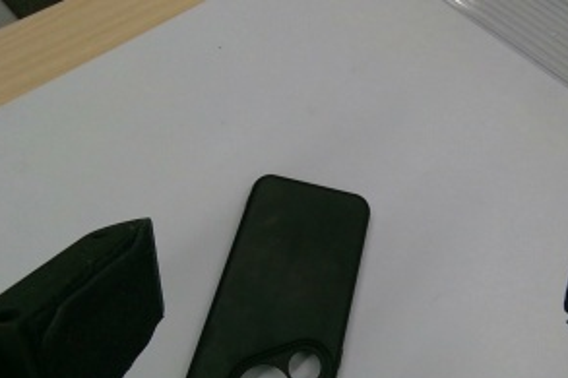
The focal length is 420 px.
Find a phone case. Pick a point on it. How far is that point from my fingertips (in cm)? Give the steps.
Where the fingertips would meet: pixel (375, 256), depth ≈ 11.2 cm
Phone case: pixel (274, 324), depth ≈ 23.4 cm
Ahead = object depth − fingertip depth = 23.4 − 11.2 = 12.2 cm
Right of the fingertips ≈ -4.5 cm
Down from the fingertips ≈ 4.5 cm
Straight-line distance = √(ahead² + right² + down²) = √(12.2² + (-4.5)² + 4.5²) = 13.8 cm
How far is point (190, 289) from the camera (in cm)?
24.7
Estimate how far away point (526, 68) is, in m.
0.352
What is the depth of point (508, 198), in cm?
29.6
